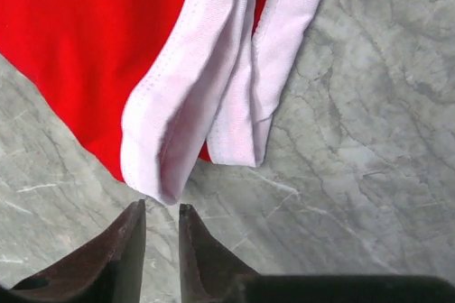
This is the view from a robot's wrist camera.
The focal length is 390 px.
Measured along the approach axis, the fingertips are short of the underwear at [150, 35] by 2 inches.
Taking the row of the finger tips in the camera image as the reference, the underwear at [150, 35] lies above it.
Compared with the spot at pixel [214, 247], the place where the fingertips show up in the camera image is higher.
